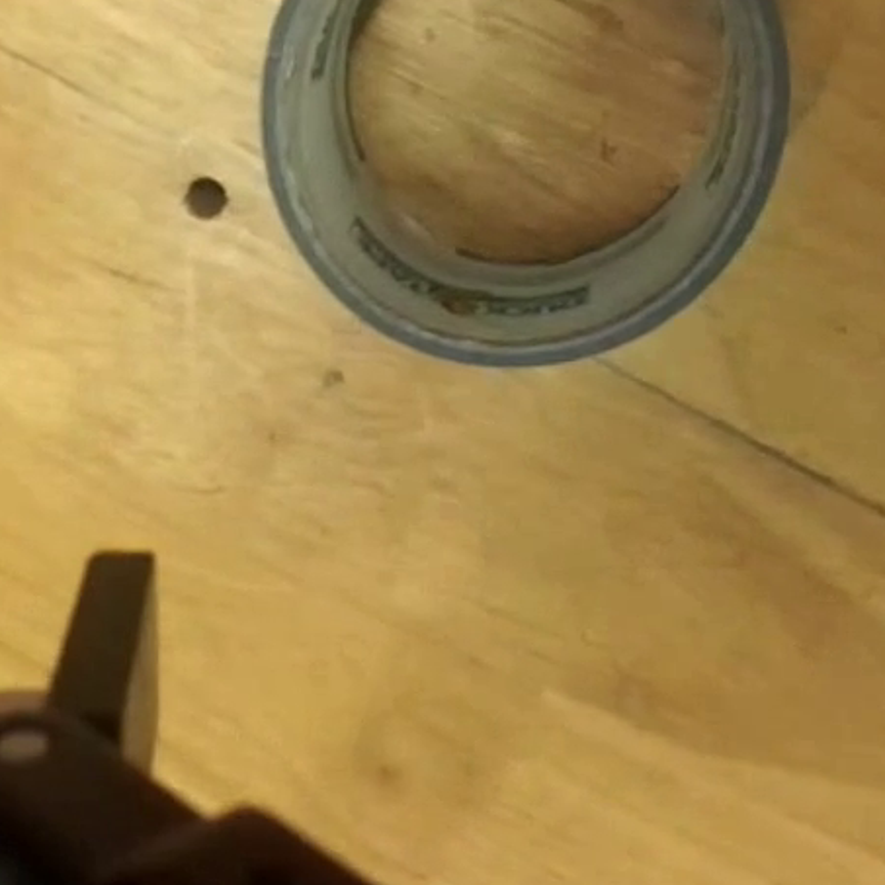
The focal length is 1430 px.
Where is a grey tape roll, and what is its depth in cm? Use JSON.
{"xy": [479, 311], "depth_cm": 27.3}
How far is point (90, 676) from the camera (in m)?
0.129
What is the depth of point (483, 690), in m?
0.343
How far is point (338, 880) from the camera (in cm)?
9.2
